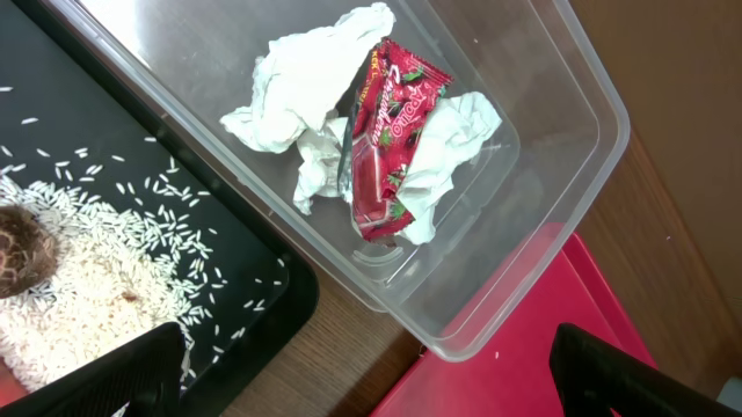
Tell me which way, left or right, the TCP should go for the red wrapper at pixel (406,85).
Answer:
Right.
Q: in the end effector's frame, how should the end effector translate to align with the black tray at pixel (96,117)? A rough figure will do.
Answer:
Left by 0.15 m; up by 0.03 m.
How much does the wrist need to advance for the fingertips to be even with the black tray? A rough figure will do.
Answer:
0.14 m.
How much does the wrist need to advance for the fingertips to be even with the red wrapper? A rough figure will do.
Answer:
0.18 m.
